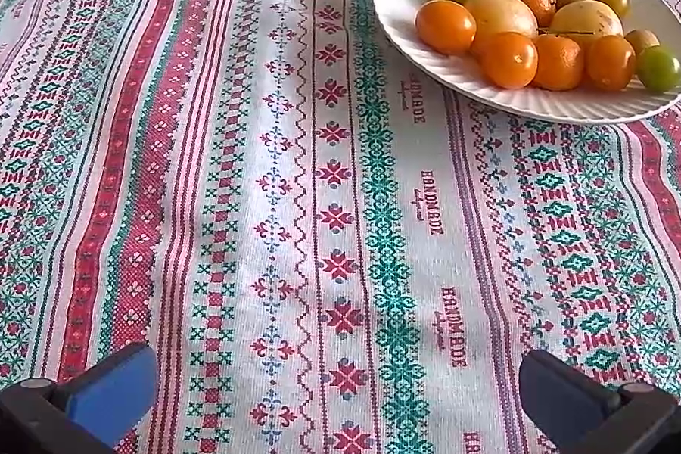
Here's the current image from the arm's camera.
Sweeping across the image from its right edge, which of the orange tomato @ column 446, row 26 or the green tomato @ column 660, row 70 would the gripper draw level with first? the green tomato
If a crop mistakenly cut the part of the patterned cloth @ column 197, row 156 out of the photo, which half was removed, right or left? left
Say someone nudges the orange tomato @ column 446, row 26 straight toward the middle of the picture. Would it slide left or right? left
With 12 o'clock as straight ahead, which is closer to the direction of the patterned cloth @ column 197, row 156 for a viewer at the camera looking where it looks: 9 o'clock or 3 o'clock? 9 o'clock
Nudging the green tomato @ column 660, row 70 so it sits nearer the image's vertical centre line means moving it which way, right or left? left
